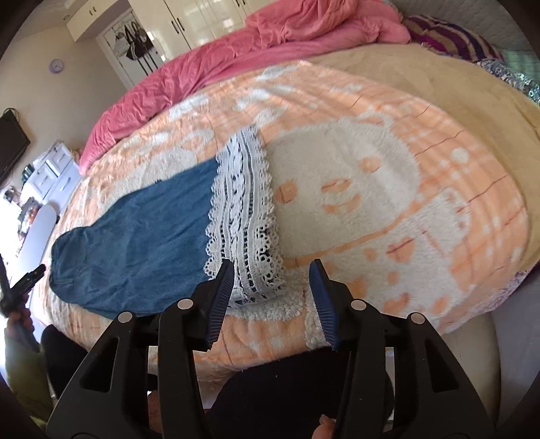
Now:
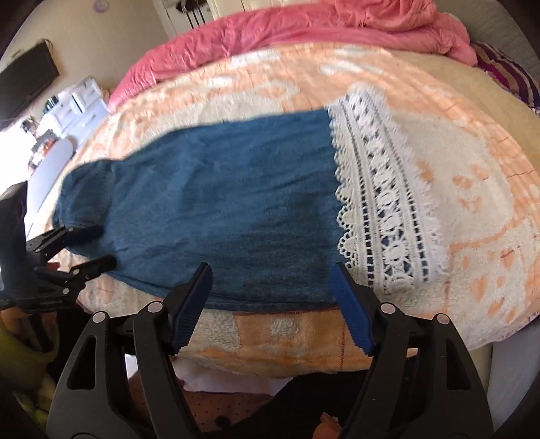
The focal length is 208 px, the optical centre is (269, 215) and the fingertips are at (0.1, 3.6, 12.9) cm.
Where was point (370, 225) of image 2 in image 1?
[225, 250]
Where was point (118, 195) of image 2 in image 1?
[91, 254]
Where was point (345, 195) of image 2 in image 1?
[210, 231]
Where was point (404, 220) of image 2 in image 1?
[238, 243]
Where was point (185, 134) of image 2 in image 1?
[130, 200]
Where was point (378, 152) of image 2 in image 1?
[240, 187]
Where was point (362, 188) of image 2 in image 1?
[221, 223]
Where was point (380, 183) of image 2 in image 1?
[233, 215]
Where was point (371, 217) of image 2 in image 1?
[226, 245]
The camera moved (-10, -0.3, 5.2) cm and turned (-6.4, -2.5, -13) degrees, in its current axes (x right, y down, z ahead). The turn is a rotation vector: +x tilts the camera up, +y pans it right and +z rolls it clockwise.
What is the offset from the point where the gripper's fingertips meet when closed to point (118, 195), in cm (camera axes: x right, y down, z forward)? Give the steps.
In image 1: (91, 254)
Lens distortion: too large to triangulate
Depth by eye: about 22.3 cm
Right of the camera: about -20.2 cm
Down from the camera: about -2.7 cm
From the fingertips = (right, down, depth) - fingertips = (-20.2, -2.7, 22.3) - (0.1, 3.6, 12.9) = (-20.3, -6.3, 9.4) cm
Would the fingertips close on that exact spot? no
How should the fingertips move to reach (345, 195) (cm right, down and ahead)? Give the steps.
In image 1: (210, 231)
Lens distortion: small
Without the rotation = (210, 231) rotated by (6.4, 2.5, 13) degrees = (220, 195)
Disparity in x = 220 - 345 = -125 px
Pixels from centre = 220 - 269 = -49 px
Depth = (focal length * move right - pixels from centre * move ahead) / disparity = (208 * (-10) - (-49) * 5.2) / (-125) = (-2080 - (-254.8)) / (-125) = -1825.2 / (-125) = 14.6 cm
Right of the camera: about 5.6 cm
Down from the camera: about -1.5 cm
From the fingertips = (right, down, depth) - fingertips = (5.6, -1.5, 14.6) - (0.1, 3.6, 12.9) = (5.5, -5.1, 1.7) cm
Would the fingertips close on that exact spot? no
